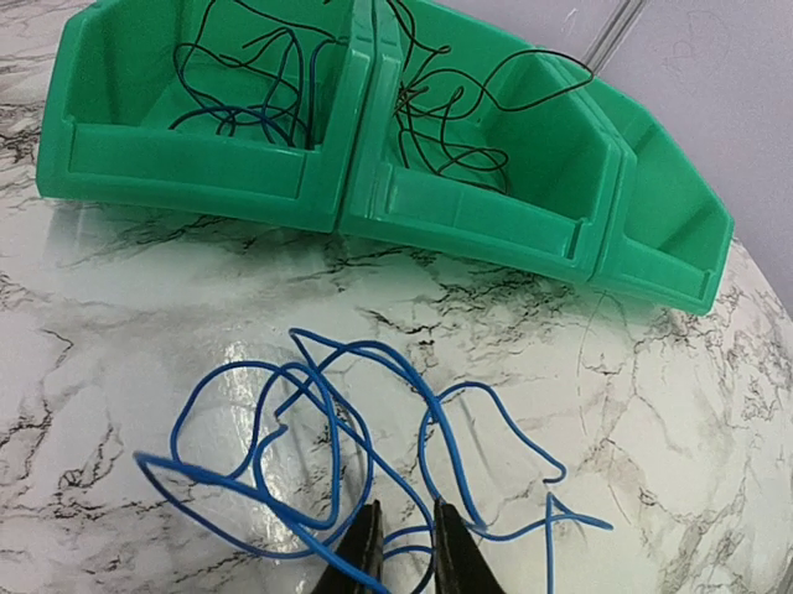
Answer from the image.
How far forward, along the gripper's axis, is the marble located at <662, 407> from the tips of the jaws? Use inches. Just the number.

3.8

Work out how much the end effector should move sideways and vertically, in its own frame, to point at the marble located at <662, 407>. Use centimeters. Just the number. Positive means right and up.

[14.4, -4.9]

